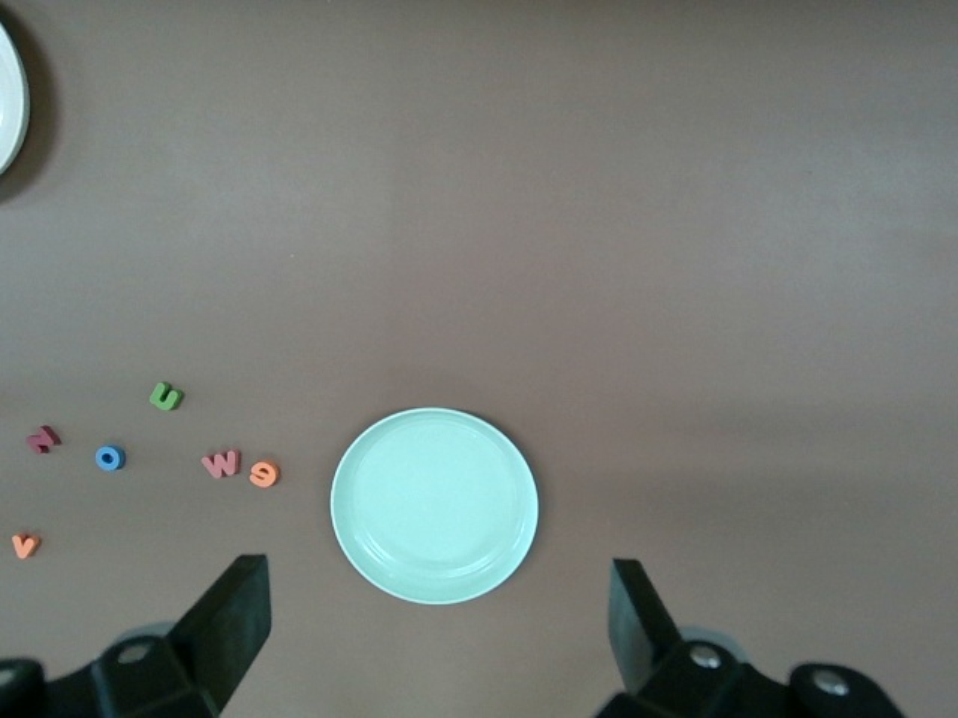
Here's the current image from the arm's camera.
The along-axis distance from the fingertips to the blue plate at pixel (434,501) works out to 39.4 centimeters.
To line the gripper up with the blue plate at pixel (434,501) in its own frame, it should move 3.2 centimeters to the left and 12.5 centimeters down.
